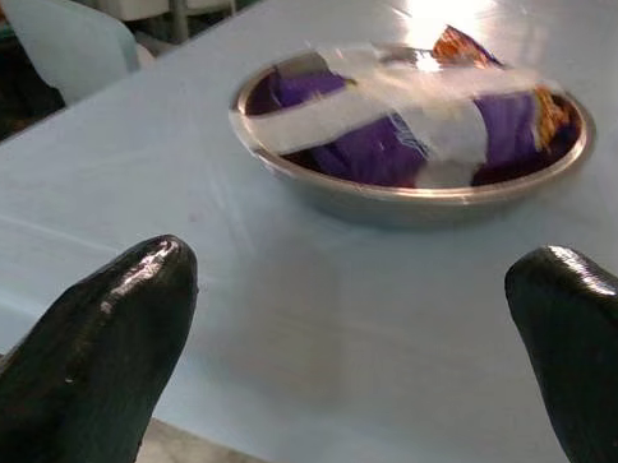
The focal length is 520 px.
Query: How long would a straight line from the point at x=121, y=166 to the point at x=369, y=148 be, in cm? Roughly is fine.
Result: roughly 13 cm
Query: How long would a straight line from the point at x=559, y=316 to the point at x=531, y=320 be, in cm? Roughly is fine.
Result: roughly 1 cm
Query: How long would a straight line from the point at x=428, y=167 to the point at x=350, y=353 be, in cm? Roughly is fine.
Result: roughly 8 cm
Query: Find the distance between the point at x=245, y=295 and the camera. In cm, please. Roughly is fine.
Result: roughly 18 cm
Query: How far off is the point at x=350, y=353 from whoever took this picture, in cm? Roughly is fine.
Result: roughly 16 cm
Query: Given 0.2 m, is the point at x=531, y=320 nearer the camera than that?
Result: yes
